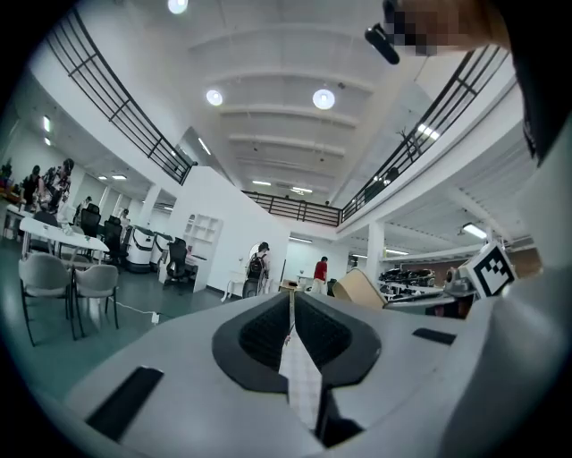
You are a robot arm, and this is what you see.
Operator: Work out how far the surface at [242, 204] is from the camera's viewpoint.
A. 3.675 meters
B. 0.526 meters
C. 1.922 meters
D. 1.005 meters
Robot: A. 3.675 meters
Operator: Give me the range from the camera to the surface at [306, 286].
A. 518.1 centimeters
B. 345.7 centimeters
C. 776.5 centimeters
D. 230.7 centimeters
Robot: A. 518.1 centimeters
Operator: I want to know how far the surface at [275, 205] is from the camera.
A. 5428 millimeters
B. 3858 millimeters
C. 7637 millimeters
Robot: A. 5428 millimeters
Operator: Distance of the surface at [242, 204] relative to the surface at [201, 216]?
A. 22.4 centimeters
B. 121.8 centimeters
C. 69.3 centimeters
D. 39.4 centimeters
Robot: B. 121.8 centimeters
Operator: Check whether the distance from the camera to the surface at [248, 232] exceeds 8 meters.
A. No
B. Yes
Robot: A. No
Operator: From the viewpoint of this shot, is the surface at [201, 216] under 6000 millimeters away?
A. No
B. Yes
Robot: B. Yes
